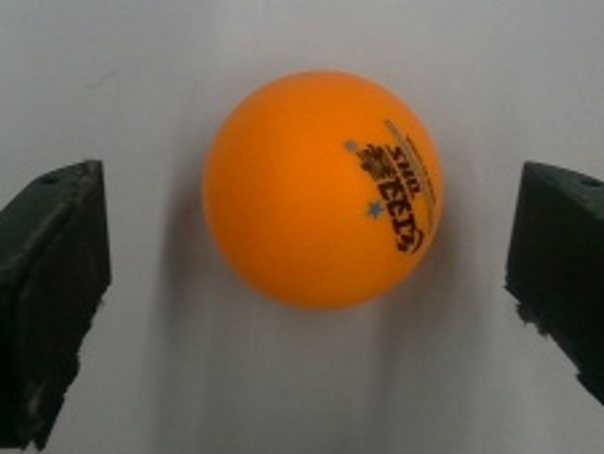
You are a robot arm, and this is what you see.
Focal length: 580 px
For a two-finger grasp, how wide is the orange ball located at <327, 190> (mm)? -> 37 millimetres wide.
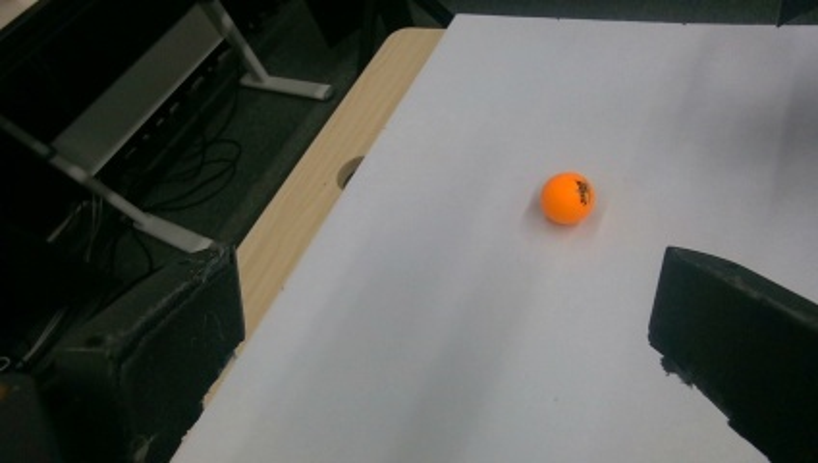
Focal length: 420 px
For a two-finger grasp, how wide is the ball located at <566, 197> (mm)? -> 39 millimetres wide.
